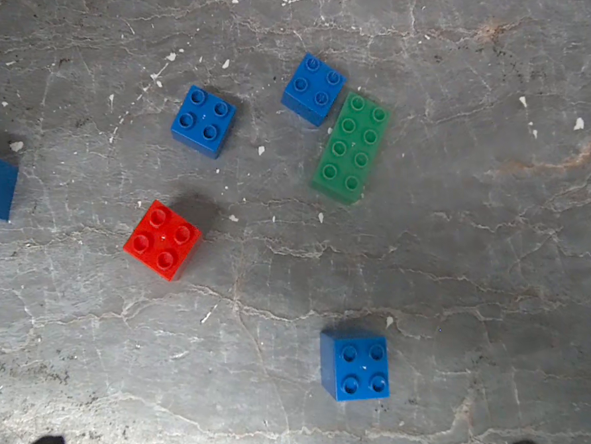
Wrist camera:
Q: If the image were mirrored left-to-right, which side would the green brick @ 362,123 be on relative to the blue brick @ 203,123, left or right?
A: left
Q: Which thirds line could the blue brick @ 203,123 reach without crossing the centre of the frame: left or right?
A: left
